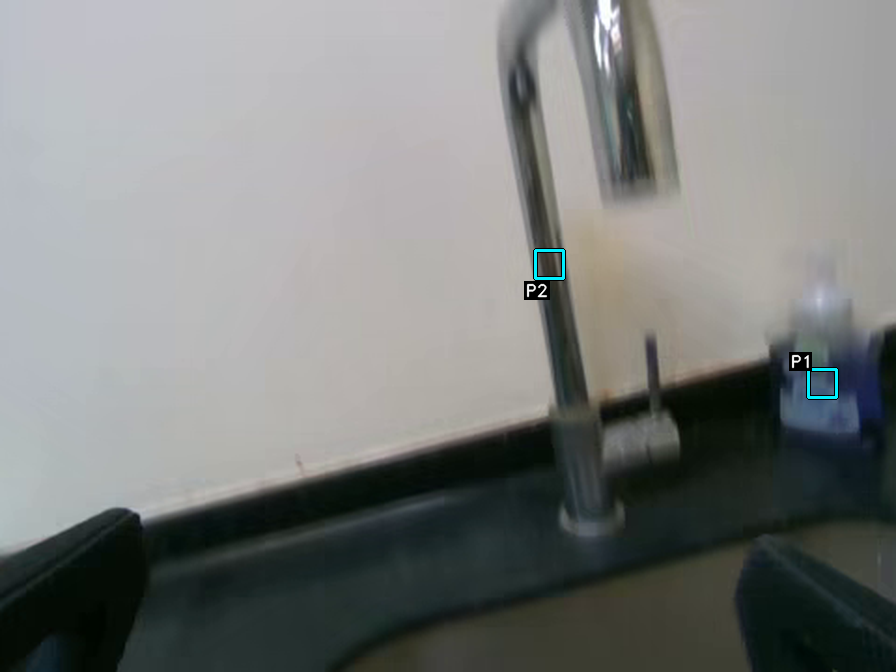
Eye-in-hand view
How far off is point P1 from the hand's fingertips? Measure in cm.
45

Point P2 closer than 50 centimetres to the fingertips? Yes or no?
Yes

